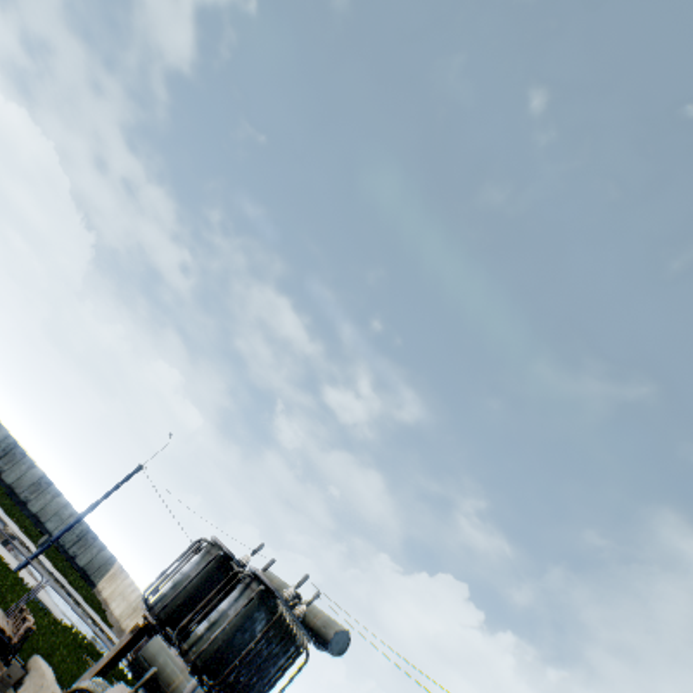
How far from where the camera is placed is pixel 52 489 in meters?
47.7

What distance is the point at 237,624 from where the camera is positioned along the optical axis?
13.8 m

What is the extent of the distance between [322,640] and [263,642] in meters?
2.51

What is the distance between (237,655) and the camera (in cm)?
1377

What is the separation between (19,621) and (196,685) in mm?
9504

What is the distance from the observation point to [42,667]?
48.0ft

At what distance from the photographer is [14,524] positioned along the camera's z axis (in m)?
36.5

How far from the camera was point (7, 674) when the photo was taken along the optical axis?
13.4 meters

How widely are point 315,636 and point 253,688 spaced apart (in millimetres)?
2656

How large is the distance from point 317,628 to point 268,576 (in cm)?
303

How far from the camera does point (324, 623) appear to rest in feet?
51.9

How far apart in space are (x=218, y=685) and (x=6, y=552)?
65.5ft

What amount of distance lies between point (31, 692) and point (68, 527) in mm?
13089

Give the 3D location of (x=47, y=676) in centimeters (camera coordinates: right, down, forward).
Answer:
(-838, 920, 1438)

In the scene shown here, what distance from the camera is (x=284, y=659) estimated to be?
48.3 ft

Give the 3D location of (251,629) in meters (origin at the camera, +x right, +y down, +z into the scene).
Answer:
(-2.54, 7.28, 13.99)

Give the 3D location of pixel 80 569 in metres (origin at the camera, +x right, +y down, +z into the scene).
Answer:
(-25.64, 21.32, 49.77)

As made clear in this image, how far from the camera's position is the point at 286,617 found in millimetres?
14678
